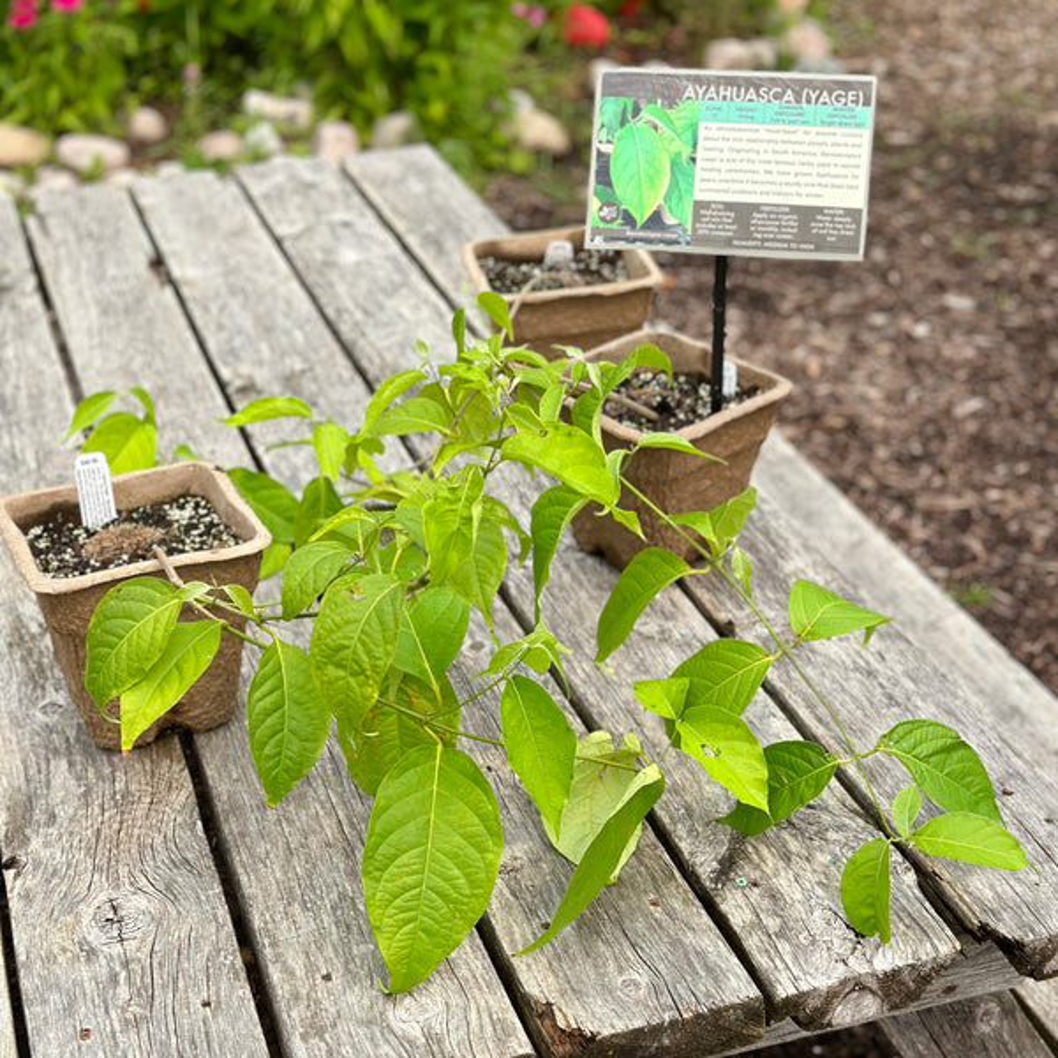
distance camera the point at <309, 212>
Don't use digits. One thousand six hundred sixty-five millimetres
how far is it the black metal sign stake at <718, 334> to the white plant label tag at <94, 489>
Don't use digits. Three hundred forty-nine millimetres
Give me the direct distance from the ayahuasca plant at <420, 619> to the biodegradable peat pot at <679, 466>. Don't use digits. Two hundred twenty-seven millimetres
